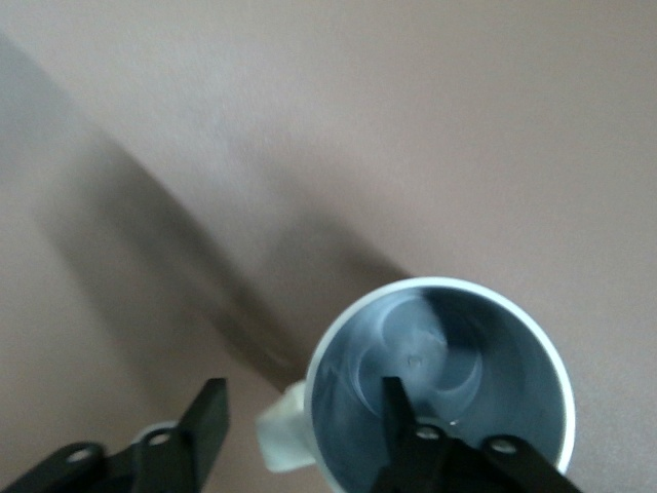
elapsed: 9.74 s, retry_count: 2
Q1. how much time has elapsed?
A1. 9.74 s have elapsed.

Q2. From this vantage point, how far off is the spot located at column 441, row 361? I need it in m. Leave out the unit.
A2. 0.198

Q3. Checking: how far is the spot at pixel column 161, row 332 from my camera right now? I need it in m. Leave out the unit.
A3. 0.232

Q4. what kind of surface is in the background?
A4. a plain, smooth beige-grey surface

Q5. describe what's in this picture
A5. A mug seen from above, with one black gripper finger reaching over its opening and the other outside it, and shadows cast to the upper left.

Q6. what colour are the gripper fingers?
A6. The gripper fingers are black.

